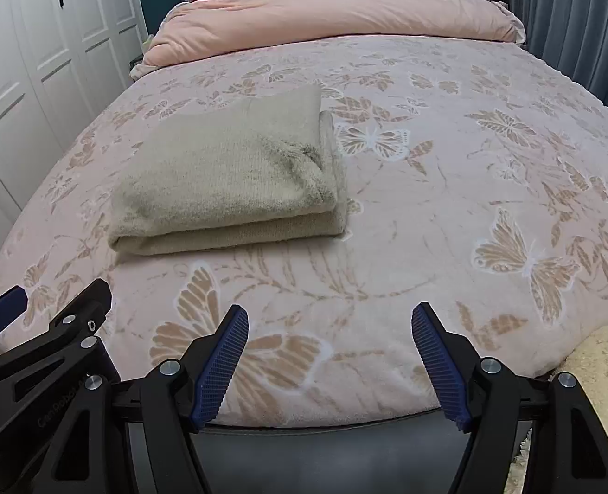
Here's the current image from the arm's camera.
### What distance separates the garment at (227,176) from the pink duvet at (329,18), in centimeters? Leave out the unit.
93.5

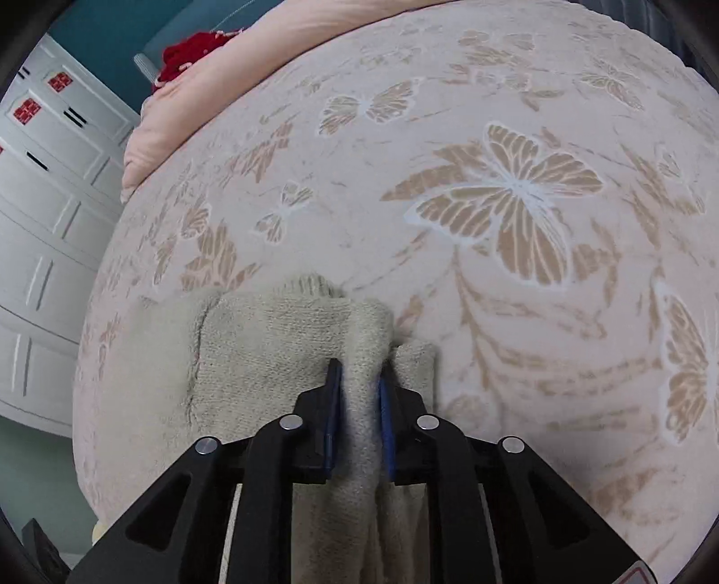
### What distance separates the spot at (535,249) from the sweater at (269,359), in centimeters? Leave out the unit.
15.5

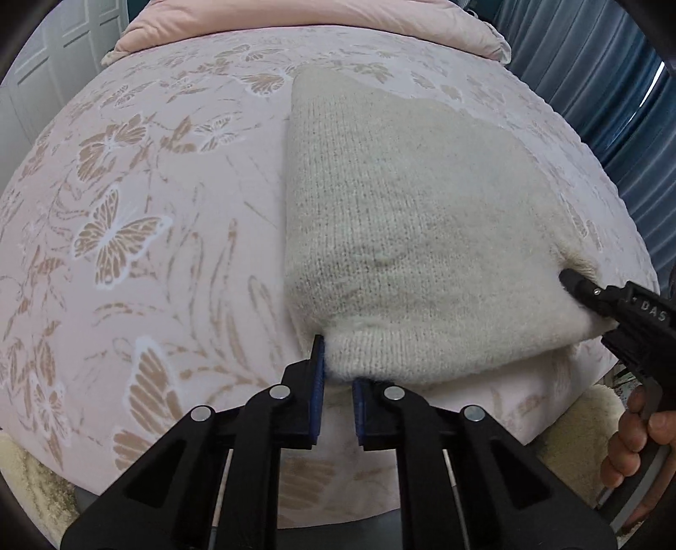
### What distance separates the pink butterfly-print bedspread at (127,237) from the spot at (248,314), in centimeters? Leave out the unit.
13.0

